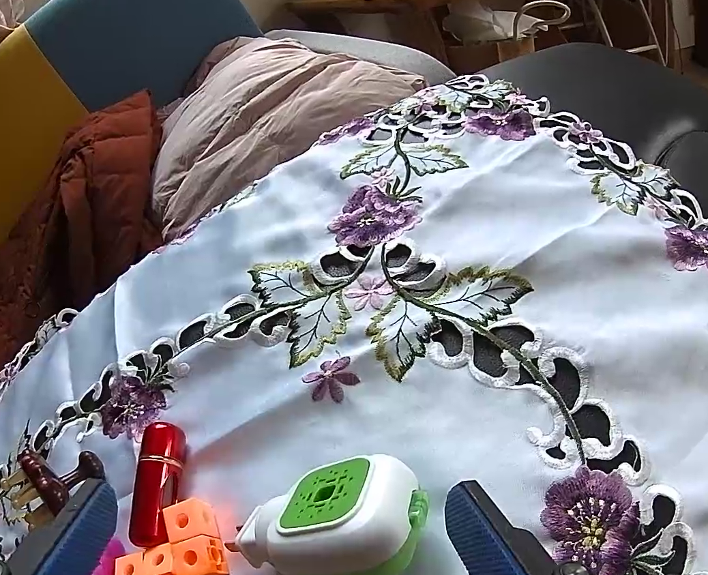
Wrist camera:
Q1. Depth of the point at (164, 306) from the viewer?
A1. Roughly 30.2 centimetres from the viewpoint.

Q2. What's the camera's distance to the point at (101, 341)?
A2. Maybe 29.9 centimetres.

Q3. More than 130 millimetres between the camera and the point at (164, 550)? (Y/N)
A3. Y

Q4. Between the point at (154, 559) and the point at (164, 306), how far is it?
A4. I'd say 19.5 centimetres.

